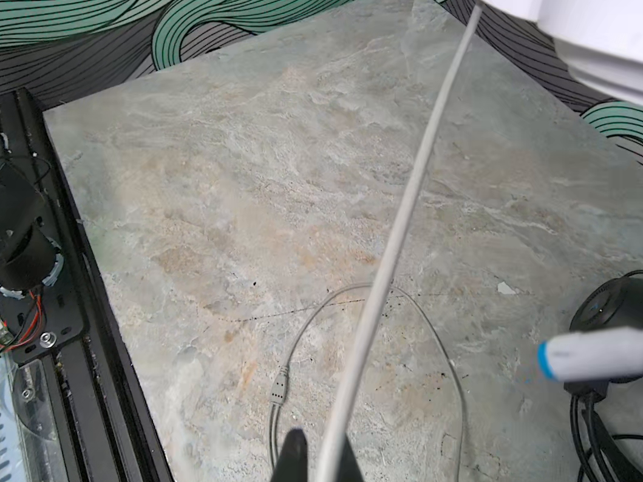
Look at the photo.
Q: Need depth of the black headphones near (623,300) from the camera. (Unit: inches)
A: about 15.6 in
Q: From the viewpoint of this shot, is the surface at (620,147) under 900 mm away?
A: yes
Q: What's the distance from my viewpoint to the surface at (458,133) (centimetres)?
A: about 61.4 cm
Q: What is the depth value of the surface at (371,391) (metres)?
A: about 0.431 m
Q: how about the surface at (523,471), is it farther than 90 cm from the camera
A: no
